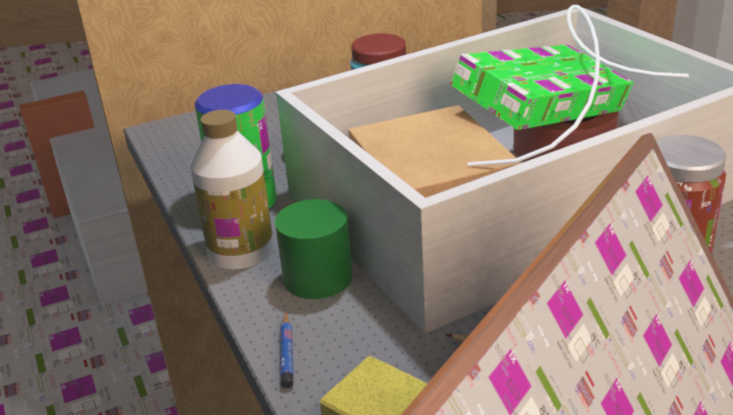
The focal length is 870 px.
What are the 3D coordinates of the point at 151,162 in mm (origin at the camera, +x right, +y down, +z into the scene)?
(-245, -52, 987)

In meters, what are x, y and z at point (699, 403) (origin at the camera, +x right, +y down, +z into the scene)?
(0.207, 0.122, 0.538)

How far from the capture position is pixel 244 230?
779 millimetres

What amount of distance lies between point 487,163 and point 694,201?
176 mm

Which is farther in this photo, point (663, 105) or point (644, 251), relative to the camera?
point (663, 105)

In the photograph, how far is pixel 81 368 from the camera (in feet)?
6.046

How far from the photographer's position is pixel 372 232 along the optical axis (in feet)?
2.414

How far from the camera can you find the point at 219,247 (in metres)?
0.789

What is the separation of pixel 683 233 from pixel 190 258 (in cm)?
45.5

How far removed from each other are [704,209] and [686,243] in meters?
0.149

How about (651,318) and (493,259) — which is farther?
(493,259)

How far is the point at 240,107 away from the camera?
31.86 inches

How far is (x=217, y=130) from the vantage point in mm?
741

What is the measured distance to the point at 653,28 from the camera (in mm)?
1912

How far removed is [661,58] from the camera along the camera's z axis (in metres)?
0.886

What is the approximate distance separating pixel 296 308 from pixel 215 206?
11.6cm

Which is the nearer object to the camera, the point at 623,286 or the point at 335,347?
the point at 623,286
